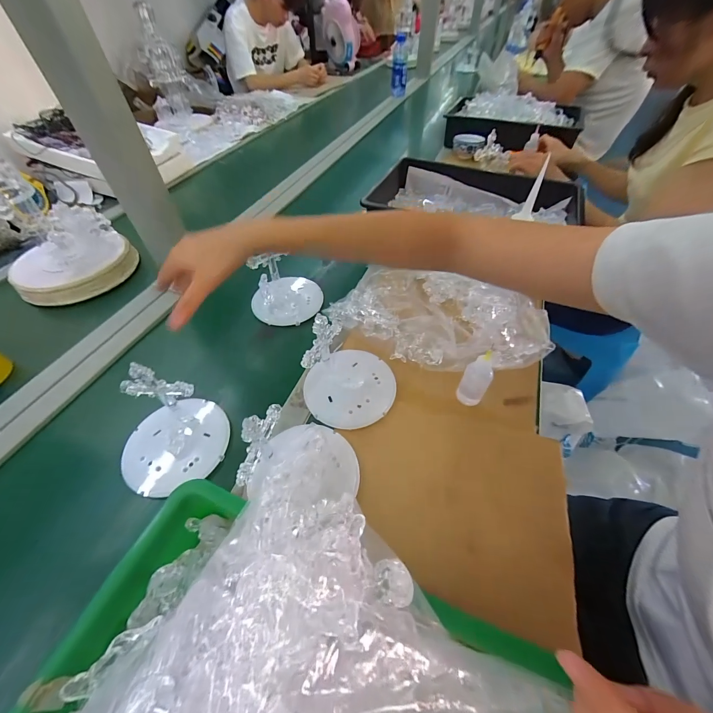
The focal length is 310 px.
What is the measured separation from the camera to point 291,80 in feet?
5.555

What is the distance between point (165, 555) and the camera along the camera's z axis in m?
0.276

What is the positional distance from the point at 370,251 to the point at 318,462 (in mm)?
255

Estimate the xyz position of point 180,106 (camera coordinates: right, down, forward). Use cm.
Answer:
(-67.2, -95.8, 118.5)

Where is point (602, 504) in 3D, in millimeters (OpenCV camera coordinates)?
(379, 227, 476)

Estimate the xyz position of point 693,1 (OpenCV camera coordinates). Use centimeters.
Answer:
(54.9, -57.8, 50.4)

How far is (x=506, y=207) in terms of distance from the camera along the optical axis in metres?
0.718

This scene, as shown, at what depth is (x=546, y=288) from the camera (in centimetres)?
27.9

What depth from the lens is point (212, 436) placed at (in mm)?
409

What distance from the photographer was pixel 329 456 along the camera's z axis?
15.17 inches

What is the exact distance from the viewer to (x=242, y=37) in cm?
155.3

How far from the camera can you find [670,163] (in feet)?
1.939

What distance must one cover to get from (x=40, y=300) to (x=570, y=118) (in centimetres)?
147.9

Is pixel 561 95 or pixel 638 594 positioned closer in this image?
pixel 638 594

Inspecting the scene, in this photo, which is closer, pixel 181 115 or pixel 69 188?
pixel 69 188

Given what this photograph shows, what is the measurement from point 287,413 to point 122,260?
1.639 ft

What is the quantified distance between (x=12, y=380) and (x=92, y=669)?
0.467 meters

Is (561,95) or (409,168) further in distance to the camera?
(561,95)

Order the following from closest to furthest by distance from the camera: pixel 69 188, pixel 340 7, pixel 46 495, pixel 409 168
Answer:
pixel 46 495
pixel 409 168
pixel 69 188
pixel 340 7

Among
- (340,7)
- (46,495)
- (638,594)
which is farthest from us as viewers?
(340,7)

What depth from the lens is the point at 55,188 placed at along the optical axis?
81.7cm

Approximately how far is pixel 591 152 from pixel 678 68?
89.4cm

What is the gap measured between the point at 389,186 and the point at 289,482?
704 millimetres
